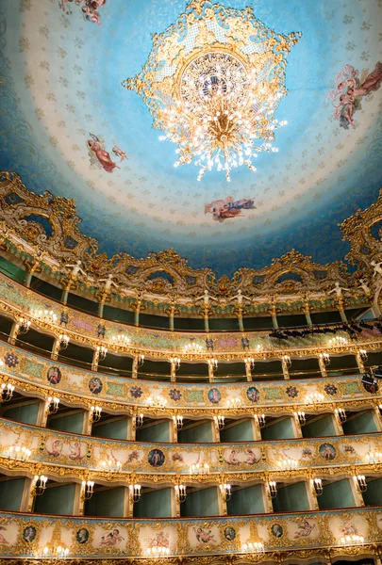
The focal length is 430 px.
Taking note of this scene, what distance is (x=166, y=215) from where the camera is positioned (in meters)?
21.2

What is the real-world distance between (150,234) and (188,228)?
1.91 meters

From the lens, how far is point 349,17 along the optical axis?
53.4ft

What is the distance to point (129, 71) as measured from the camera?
17.8 metres

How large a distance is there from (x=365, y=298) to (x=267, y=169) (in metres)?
8.11

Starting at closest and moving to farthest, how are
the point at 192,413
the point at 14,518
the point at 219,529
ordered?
1. the point at 14,518
2. the point at 219,529
3. the point at 192,413

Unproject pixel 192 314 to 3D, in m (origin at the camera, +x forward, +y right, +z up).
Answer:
(22.11, 0.10, -1.61)

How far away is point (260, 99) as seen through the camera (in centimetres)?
1827

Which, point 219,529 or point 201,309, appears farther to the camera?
point 201,309

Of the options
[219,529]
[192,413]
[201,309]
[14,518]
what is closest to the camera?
[14,518]

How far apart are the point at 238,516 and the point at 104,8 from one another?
18.6 metres

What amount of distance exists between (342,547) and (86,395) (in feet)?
33.5

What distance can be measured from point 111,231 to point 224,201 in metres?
5.67

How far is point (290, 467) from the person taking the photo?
53.3 feet

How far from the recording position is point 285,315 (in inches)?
880

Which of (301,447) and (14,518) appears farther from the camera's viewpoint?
(301,447)

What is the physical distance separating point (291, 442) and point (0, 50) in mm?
17966

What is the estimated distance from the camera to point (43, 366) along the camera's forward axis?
52.4 ft

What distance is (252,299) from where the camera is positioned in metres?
22.2

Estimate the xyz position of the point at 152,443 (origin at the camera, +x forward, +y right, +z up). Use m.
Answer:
(16.16, -1.44, -6.01)

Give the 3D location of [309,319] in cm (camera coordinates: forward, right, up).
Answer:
(2158, 590, -185)

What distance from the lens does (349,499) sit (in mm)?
16047
